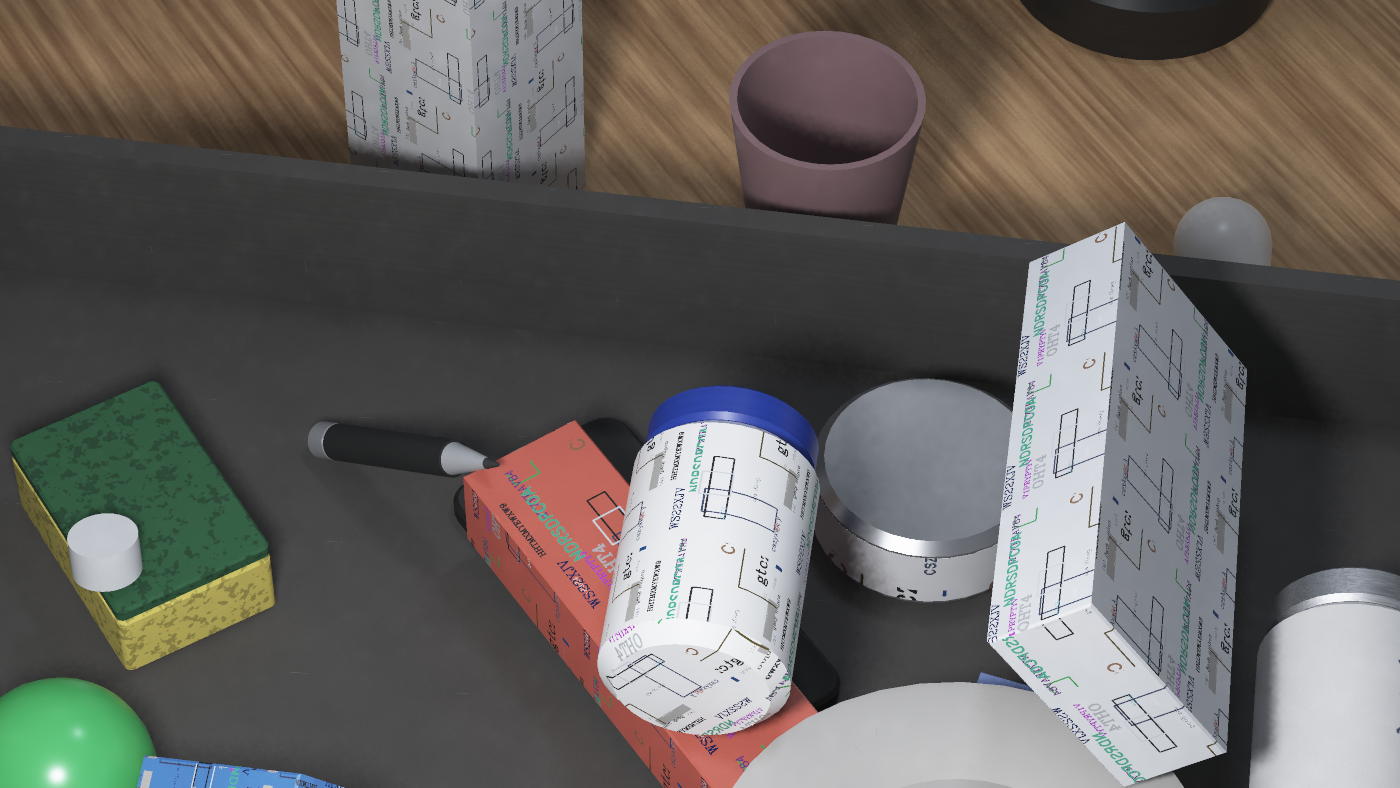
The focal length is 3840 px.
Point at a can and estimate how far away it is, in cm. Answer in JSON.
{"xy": [914, 488], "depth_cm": 139.3}
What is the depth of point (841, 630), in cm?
139.4
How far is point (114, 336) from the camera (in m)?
1.484
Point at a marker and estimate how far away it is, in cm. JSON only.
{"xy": [395, 450], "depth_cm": 139.9}
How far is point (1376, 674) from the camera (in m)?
1.299
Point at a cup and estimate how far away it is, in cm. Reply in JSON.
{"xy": [826, 123], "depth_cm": 149.7}
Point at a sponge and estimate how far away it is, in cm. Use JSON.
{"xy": [170, 514], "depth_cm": 138.1}
